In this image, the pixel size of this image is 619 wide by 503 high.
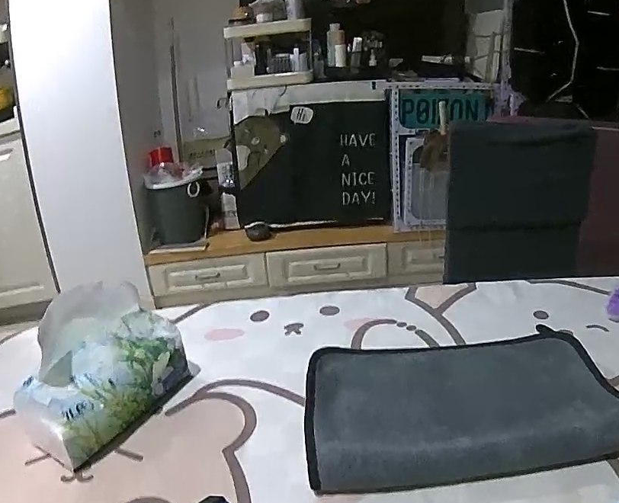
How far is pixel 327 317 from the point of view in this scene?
68.5 cm

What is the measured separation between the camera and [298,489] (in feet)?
1.426

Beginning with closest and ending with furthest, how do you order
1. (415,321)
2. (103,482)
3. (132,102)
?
(103,482), (415,321), (132,102)

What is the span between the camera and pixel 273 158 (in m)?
2.235

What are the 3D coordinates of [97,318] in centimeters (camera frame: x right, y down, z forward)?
(-21.2, 5.7, 53.5)

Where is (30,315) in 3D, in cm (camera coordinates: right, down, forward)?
(-130.5, 22.6, 241.0)

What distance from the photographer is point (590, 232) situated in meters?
1.955

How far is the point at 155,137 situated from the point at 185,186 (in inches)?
14.18

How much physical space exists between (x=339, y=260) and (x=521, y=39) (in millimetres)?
1107

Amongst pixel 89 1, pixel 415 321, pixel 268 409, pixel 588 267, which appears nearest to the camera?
pixel 268 409

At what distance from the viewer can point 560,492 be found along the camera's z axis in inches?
15.44

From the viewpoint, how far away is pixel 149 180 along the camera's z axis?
2.272 m

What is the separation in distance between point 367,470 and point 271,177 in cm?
191.6

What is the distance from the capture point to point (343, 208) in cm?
229.7

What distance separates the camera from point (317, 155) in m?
2.217

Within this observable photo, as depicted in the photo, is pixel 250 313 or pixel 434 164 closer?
pixel 250 313

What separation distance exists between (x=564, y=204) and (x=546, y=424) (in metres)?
1.019

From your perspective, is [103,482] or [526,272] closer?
[103,482]

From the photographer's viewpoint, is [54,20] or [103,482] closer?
[103,482]

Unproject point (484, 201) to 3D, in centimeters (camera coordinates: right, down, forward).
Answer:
(40.7, -12.6, 130.6)

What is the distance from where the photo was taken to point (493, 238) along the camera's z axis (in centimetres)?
134.7

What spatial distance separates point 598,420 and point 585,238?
1737 millimetres

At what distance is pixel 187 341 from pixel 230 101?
1.653m
